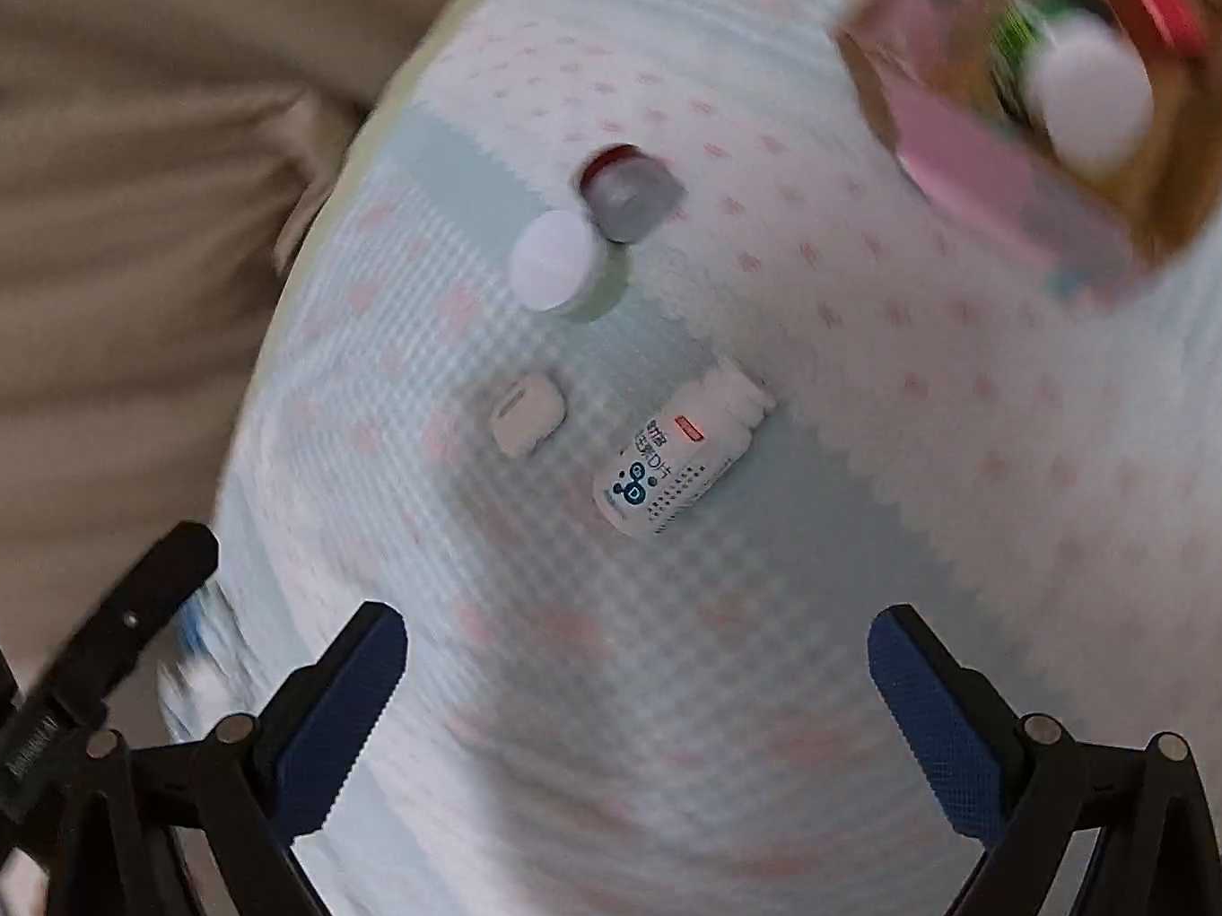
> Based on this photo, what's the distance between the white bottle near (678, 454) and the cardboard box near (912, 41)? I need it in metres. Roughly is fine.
0.25 m
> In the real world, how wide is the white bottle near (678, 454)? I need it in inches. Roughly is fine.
2 in
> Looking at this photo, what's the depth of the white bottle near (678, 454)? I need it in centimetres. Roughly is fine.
28 cm
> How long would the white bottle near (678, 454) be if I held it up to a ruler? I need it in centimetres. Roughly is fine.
11 cm
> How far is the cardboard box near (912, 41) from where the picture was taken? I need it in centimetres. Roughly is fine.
19 cm
